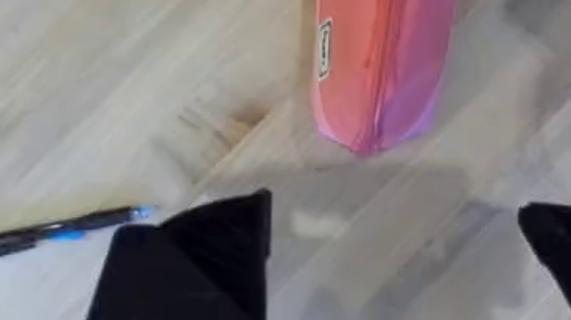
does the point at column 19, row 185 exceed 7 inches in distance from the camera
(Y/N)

Y

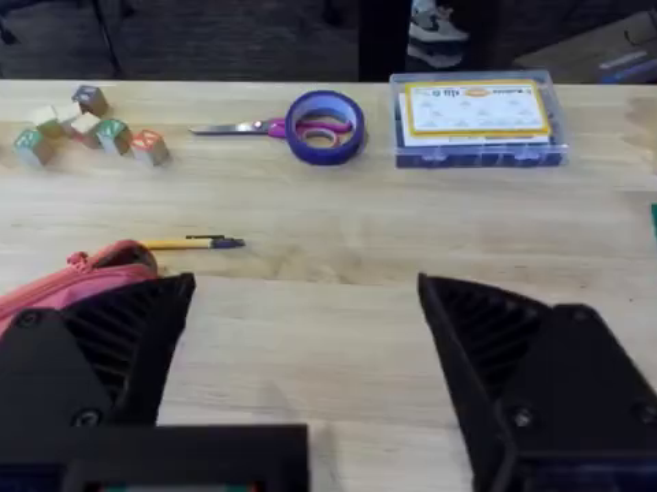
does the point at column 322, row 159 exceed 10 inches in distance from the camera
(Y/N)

Y

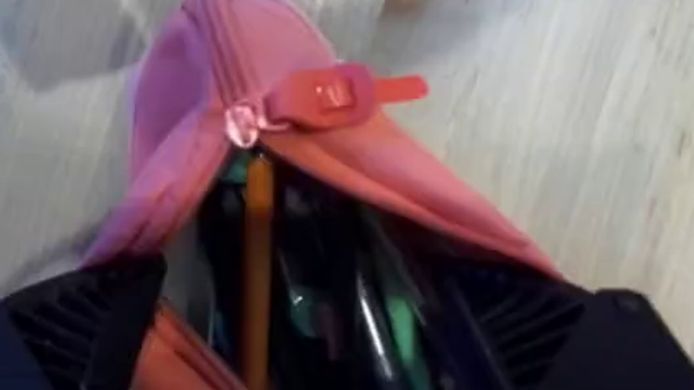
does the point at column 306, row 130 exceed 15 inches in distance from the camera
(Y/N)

N

